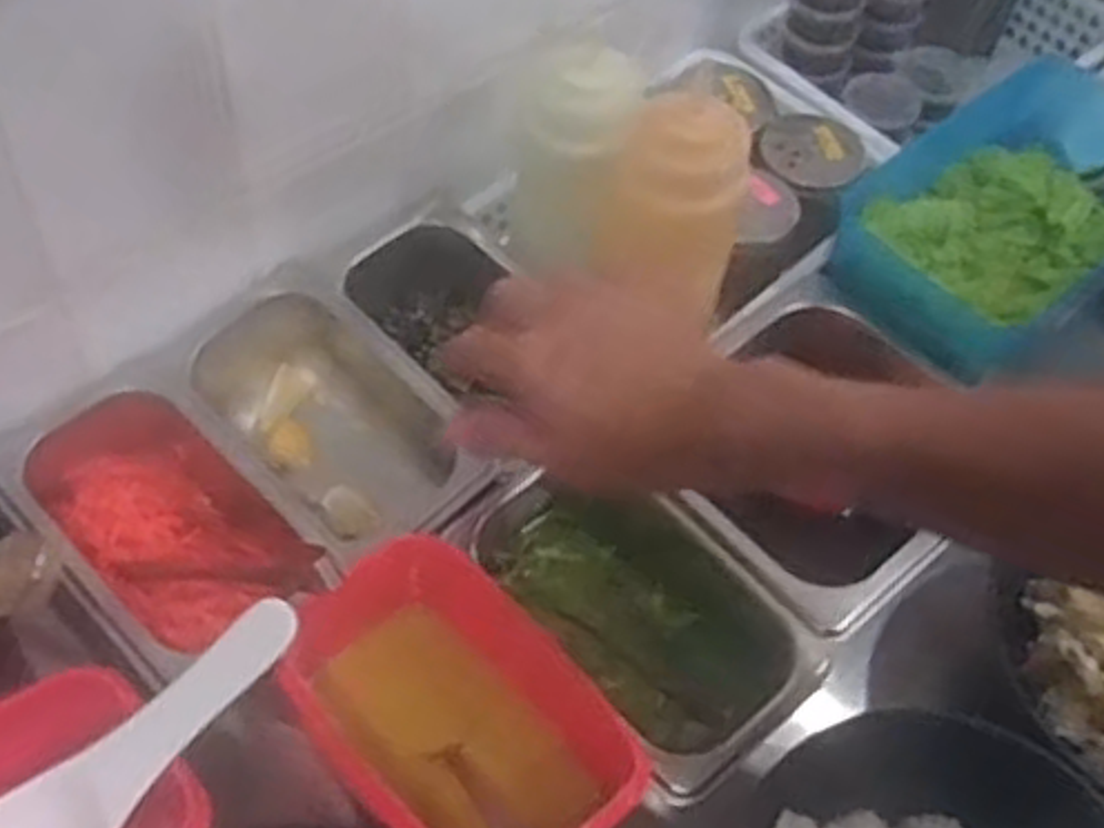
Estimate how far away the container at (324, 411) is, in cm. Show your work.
Edge pixels: (244, 307), (436, 530)
Real size ~ 15.6 cm
Apparent size = sqrt((436 - 244)**2 + (530 - 307)**2) = 294 px
Focal length ~ 1260 px
Depth = focal length * real size / apparent size = 1260 * 15.6 / 294 = 66.9 cm
